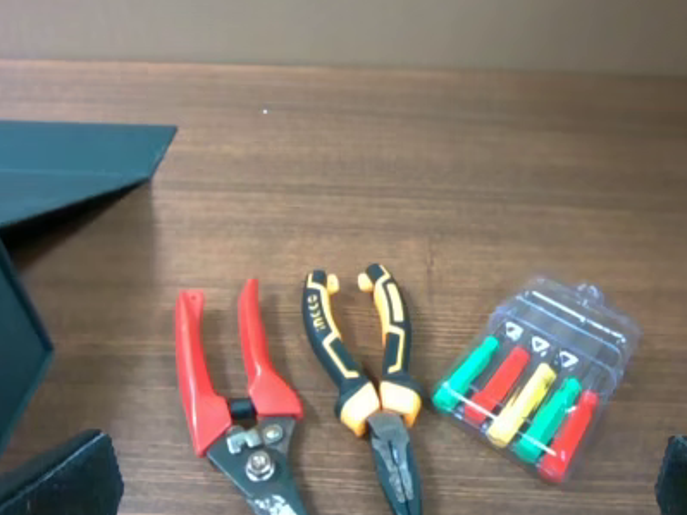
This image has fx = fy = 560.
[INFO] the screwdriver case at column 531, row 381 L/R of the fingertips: Right.
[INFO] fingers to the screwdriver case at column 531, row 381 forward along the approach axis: 0.16 m.
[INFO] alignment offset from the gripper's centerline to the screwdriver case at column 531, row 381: 0.07 m right and 0.10 m down.
